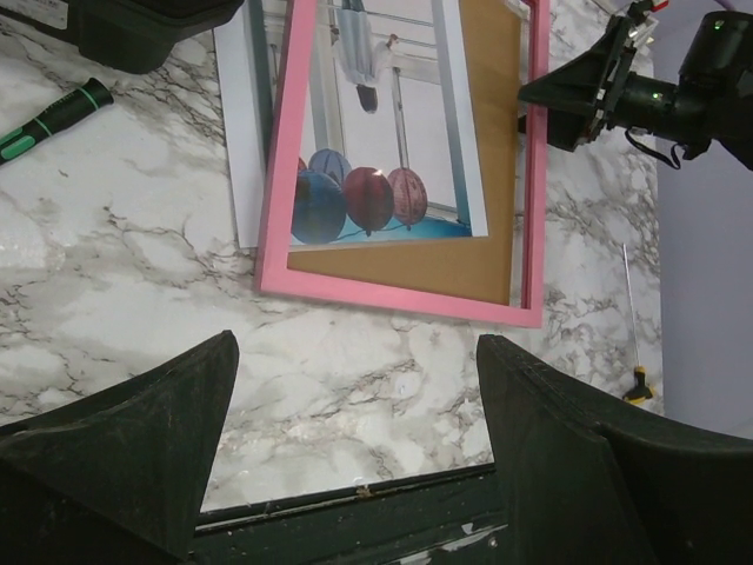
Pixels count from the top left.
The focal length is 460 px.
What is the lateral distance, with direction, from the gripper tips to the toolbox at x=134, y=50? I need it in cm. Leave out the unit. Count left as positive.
15.8
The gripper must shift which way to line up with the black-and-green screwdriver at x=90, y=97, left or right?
left
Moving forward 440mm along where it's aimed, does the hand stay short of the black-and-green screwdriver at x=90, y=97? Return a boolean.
False
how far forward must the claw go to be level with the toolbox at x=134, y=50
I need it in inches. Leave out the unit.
9.3
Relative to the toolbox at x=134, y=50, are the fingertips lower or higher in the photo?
Lower
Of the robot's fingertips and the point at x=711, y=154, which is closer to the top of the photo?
The point at x=711, y=154
